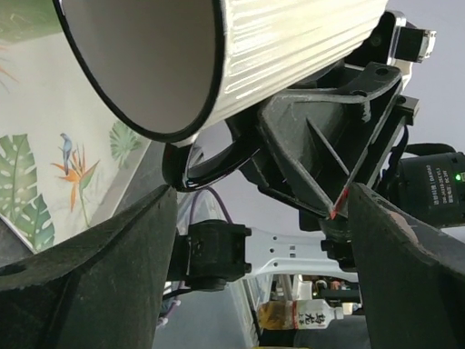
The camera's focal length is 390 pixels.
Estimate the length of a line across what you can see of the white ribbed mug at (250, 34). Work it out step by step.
Actual size: about 11.2 cm
Endpoints: (66, 34), (369, 34)
Size in pixels = 369 - 66 = 303 px
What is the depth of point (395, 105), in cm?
24.4
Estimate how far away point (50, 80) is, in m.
0.411
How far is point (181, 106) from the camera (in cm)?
13.1
